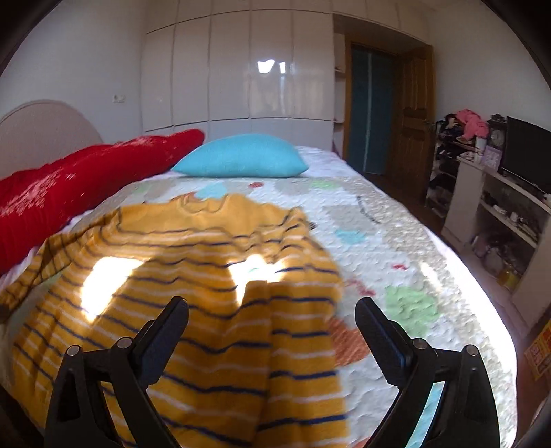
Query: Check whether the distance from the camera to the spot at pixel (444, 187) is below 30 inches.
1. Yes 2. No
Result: 2
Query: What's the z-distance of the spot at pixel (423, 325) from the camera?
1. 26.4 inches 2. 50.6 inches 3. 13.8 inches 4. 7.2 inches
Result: 4
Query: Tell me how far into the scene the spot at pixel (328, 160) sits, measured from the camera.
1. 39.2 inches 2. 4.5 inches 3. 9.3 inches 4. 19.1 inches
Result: 1
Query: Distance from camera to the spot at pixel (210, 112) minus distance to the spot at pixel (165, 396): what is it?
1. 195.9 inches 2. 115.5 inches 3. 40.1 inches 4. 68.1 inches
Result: 4
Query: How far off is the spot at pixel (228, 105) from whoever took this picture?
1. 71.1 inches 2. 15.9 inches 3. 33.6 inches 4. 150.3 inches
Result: 1
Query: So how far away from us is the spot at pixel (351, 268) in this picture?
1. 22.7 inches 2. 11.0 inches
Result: 2
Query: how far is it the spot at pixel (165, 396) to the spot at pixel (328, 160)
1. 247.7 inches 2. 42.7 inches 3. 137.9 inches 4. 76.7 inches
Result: 2
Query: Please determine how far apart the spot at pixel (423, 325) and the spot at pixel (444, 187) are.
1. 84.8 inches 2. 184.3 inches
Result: 1
